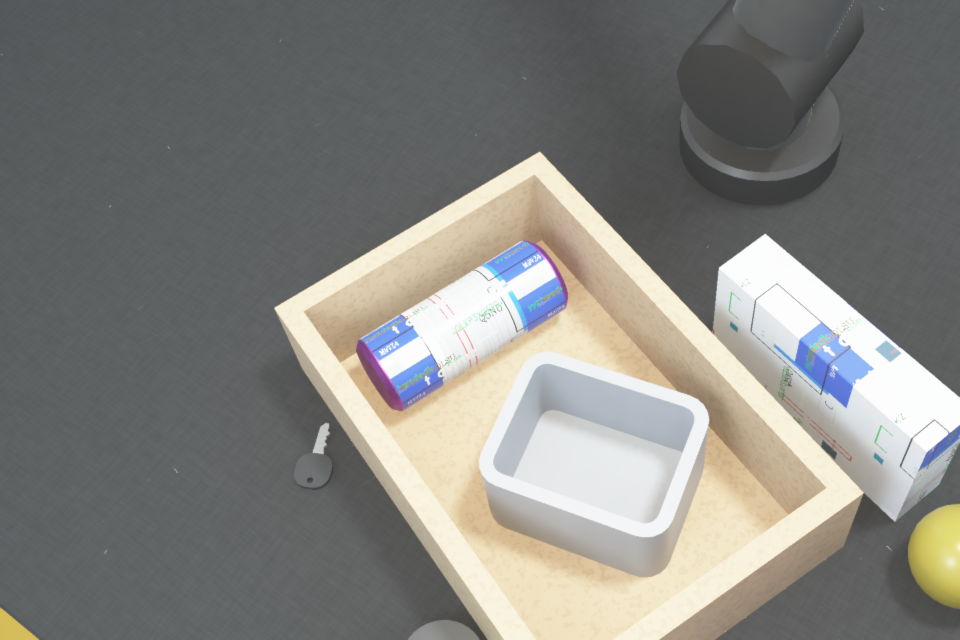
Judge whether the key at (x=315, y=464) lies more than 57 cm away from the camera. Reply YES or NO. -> YES
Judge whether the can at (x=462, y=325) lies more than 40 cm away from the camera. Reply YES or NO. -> YES
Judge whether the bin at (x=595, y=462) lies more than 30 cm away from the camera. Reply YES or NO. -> YES
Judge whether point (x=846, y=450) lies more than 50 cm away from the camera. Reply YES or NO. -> YES
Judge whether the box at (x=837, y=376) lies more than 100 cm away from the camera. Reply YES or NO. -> NO
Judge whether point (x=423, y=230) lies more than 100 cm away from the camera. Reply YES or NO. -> NO
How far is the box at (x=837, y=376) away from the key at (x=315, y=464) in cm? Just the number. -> 32.3
